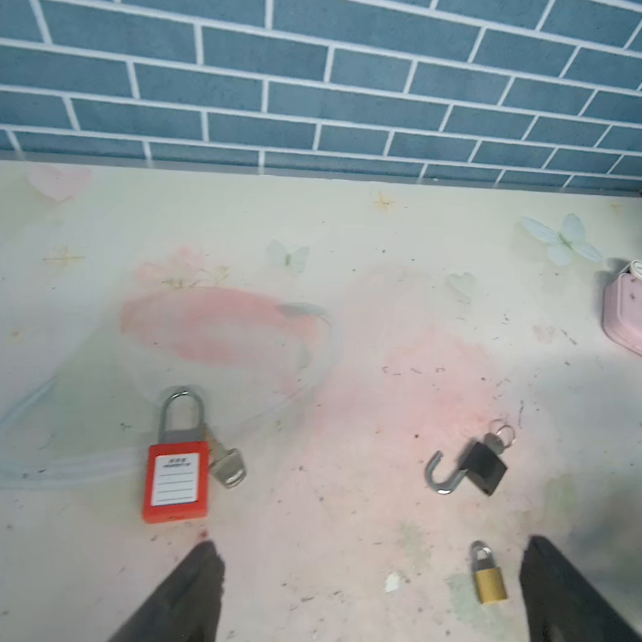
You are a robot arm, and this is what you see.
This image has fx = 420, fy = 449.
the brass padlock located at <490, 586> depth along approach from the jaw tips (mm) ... 131
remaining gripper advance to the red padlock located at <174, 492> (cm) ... 14.2
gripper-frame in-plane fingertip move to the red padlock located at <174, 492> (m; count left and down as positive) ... (0.127, 0.136)
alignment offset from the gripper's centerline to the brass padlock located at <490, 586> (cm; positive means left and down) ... (-9.3, 21.7)
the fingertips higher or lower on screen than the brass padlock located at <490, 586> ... higher
